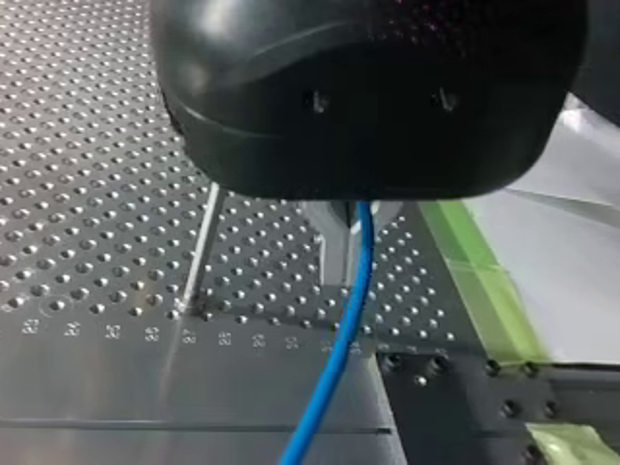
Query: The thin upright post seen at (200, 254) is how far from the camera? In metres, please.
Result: 0.313
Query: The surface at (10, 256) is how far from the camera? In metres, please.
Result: 0.326
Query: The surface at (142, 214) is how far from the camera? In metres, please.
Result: 0.384
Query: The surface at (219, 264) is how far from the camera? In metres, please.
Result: 0.371
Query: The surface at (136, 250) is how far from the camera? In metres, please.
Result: 0.358
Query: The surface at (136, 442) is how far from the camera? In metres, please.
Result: 0.267
